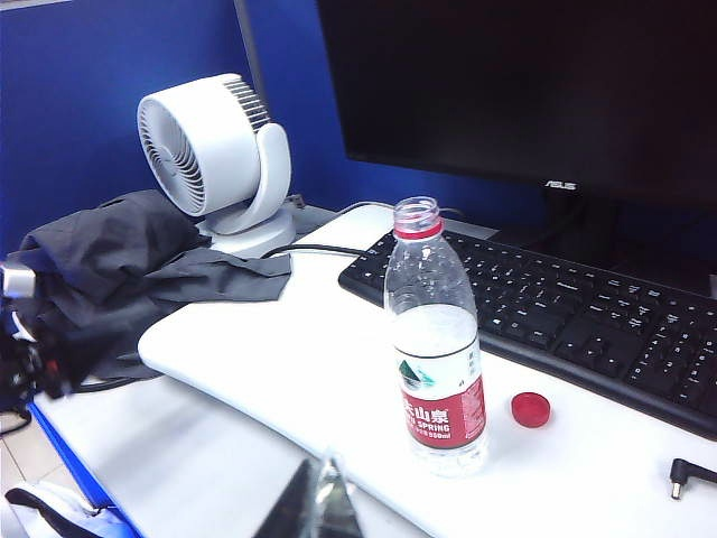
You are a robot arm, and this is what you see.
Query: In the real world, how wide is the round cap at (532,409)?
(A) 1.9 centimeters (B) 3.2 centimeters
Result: B
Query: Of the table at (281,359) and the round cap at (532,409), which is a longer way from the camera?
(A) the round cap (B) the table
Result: B
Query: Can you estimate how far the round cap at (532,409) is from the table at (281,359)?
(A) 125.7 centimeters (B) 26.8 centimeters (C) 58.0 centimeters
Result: B
